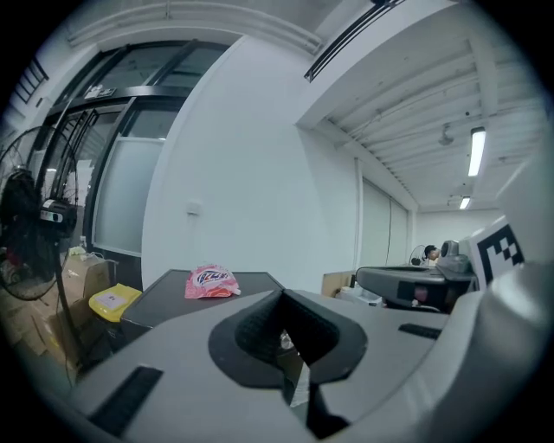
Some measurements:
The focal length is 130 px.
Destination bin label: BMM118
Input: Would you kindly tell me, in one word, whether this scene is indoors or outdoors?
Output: Indoors
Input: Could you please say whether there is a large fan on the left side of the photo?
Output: Yes, there is a large fan on the left side.
Input: Estimate depth: point (x=240, y=182).
Output: 102.2 centimetres.
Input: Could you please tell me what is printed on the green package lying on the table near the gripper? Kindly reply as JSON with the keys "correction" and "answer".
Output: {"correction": "The package is red or pink and white, not green.", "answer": "It has a logo on it, but the lettering is not clearly readable."}
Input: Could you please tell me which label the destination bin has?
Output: It is BMM118.
